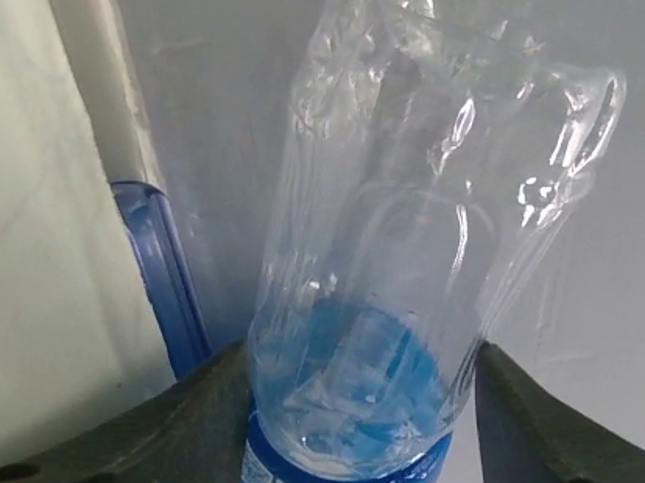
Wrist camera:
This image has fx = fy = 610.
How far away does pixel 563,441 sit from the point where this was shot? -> Roughly 8.1 cm from the viewpoint.
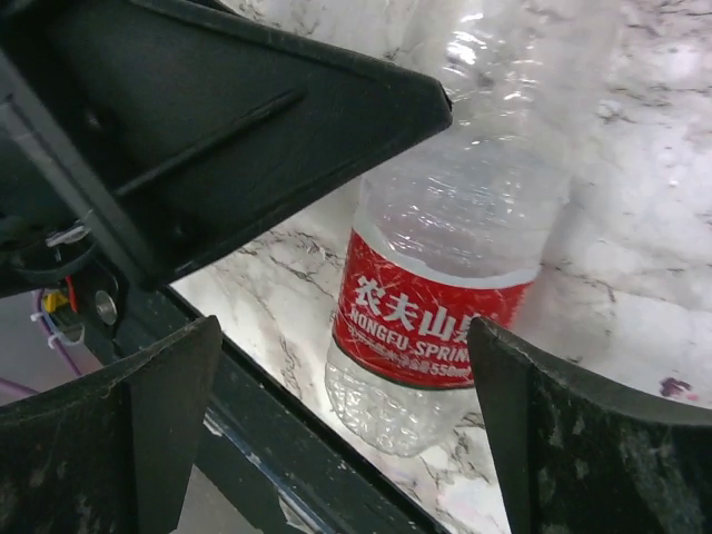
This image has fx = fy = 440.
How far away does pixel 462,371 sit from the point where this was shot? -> Roughly 16.3 cm from the viewpoint.
